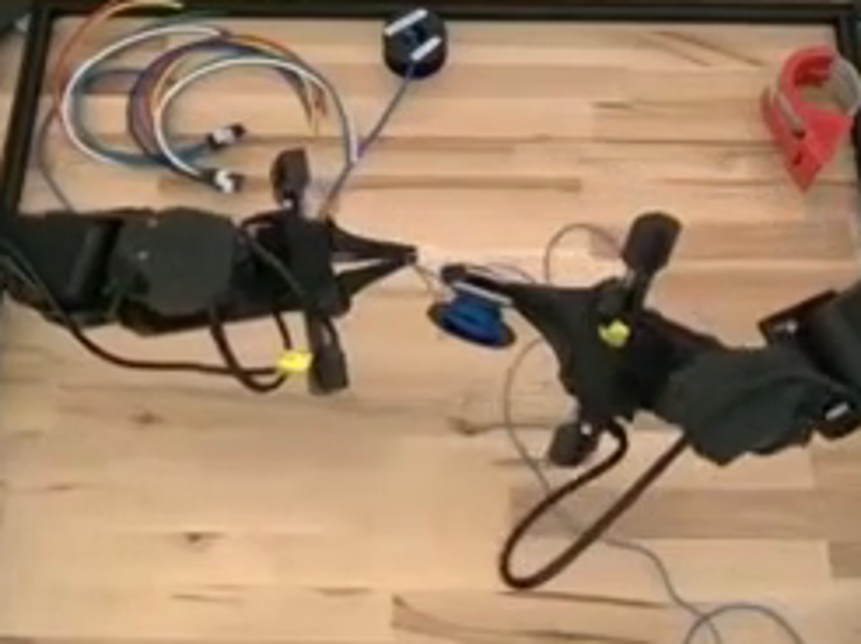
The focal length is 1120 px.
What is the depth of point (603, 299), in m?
0.74
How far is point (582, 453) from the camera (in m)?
0.75
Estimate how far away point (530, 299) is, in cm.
78.0
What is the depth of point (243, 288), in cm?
79.9
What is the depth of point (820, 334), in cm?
69.4
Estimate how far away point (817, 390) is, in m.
0.67
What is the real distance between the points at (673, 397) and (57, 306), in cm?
42.2
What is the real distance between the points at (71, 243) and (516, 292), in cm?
31.2
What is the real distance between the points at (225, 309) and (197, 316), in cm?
2.0
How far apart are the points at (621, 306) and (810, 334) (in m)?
0.12
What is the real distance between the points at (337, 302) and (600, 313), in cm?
19.9
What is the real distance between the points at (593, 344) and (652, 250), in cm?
7.7
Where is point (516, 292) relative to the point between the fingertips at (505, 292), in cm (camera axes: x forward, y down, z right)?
-1.0, -0.1, 0.7
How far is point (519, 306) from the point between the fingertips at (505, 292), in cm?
1.8
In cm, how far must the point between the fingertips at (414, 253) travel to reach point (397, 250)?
1.8
